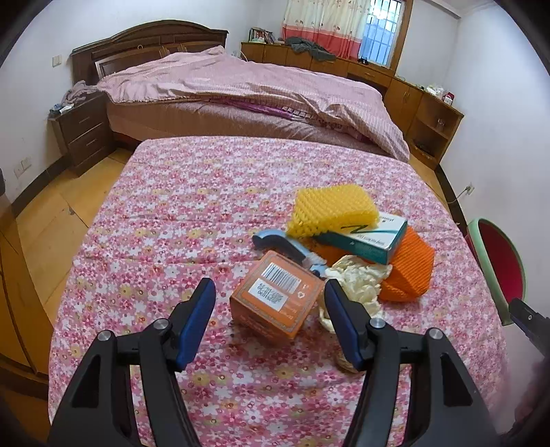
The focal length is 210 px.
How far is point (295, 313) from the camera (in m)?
0.114
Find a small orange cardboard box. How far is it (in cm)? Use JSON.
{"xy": [277, 294], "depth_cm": 11.9}
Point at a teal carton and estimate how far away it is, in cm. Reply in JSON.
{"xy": [373, 242], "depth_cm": 15.6}
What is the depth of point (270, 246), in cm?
20.0
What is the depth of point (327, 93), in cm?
93.5
